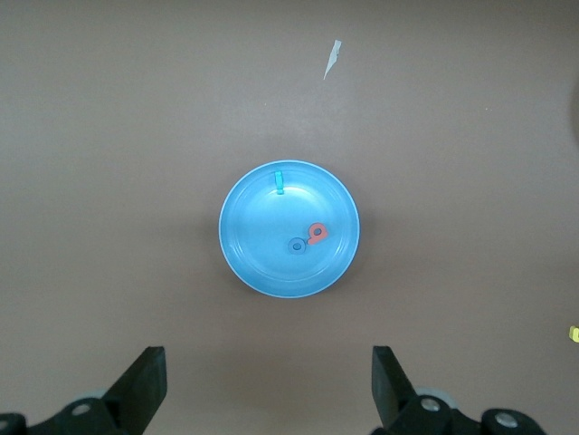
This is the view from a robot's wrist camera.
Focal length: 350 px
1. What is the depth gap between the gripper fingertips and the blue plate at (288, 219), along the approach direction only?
~351mm
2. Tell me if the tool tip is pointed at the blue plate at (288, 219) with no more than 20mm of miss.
No
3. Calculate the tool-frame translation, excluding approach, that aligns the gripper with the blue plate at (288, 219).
Right by 4mm, up by 34mm
